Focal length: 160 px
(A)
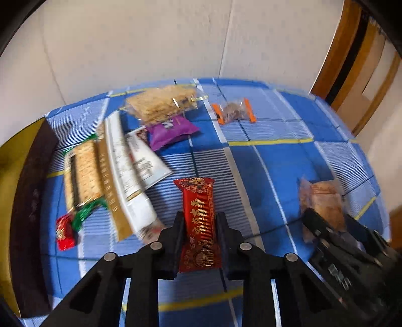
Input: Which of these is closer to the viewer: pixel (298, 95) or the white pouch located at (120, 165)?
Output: the white pouch located at (120, 165)
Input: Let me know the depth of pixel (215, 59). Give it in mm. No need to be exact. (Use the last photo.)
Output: 273 millimeters
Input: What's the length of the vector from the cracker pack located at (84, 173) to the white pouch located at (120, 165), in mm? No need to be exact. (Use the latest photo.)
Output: 48 millimeters
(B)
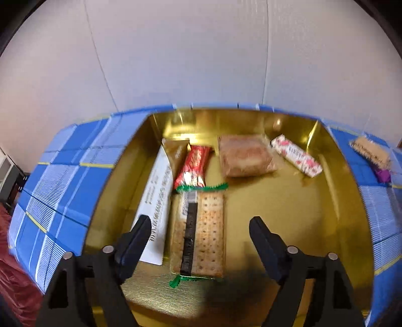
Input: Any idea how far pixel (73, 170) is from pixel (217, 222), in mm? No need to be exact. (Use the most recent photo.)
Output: 303 millimeters
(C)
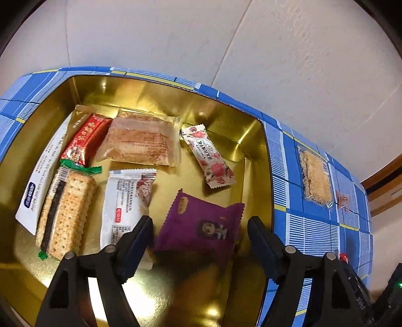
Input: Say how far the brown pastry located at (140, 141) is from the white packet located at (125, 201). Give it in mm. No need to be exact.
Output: 61 millimeters
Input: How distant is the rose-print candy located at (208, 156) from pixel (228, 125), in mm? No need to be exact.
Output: 59 millimeters
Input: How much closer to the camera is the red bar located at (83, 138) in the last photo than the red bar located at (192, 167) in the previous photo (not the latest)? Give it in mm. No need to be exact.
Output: 57 millimeters
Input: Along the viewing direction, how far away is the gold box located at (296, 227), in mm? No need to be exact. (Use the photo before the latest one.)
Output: 144 millimeters
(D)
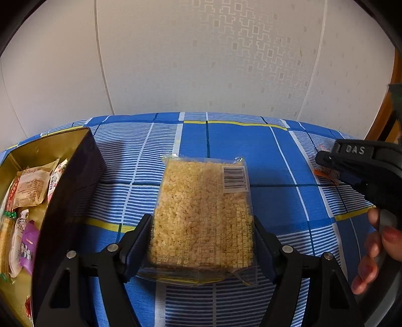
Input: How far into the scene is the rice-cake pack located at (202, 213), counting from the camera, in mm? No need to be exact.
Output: 102 millimeters
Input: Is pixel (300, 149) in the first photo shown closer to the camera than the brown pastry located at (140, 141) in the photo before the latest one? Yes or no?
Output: no
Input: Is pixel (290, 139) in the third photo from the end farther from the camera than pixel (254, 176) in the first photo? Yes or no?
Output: yes
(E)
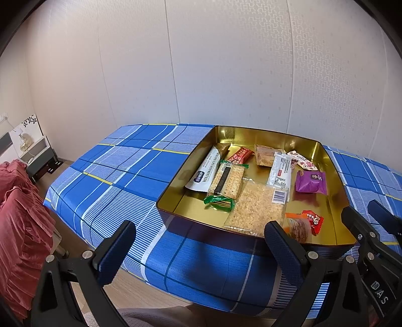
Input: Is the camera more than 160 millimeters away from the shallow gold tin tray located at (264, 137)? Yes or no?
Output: yes
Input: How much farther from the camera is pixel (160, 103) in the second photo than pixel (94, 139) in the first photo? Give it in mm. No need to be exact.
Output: 194 millimeters
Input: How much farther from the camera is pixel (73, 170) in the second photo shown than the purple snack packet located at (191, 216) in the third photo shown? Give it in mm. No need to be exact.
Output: 126 millimeters
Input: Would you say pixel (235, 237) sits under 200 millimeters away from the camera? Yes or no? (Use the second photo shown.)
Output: yes
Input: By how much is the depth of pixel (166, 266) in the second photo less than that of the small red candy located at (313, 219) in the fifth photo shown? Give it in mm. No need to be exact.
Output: 40 millimeters
